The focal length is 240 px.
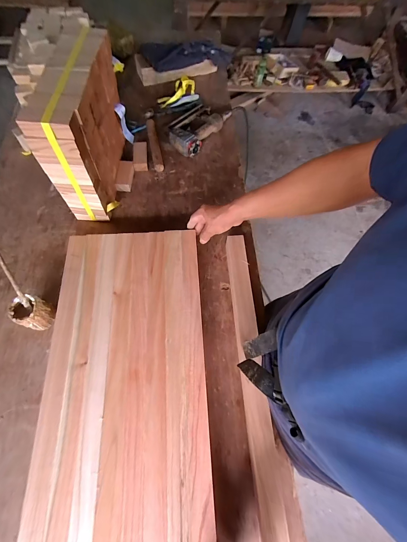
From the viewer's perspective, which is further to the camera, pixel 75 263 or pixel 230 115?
pixel 230 115

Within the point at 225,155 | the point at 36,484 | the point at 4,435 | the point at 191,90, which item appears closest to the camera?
the point at 36,484

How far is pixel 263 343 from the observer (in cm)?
41.0

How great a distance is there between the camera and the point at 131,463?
45.4 cm

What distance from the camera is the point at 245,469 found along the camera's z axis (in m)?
0.52

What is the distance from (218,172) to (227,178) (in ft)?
0.12

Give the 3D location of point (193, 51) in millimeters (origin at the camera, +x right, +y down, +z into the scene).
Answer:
(-50, -954, 1066)

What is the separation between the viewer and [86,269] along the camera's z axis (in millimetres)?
593

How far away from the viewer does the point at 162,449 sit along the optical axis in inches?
18.31

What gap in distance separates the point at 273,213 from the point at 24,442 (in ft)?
2.36

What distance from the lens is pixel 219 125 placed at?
0.92 m

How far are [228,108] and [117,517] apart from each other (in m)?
1.36

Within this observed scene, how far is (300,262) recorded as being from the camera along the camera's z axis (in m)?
1.69

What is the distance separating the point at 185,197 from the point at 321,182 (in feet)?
1.45

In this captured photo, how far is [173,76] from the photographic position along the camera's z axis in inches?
41.69

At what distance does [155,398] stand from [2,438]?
341 millimetres

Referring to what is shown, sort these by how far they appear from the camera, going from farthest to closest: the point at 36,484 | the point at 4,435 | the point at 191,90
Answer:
the point at 191,90 > the point at 4,435 > the point at 36,484

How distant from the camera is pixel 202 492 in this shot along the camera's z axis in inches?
17.33

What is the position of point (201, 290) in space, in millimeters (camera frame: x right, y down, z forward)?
(-9, 53, 651)

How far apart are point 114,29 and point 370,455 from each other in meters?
1.61

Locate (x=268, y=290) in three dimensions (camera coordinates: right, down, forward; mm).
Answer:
(407, 122, 1575)

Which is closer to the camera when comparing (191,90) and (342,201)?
(342,201)
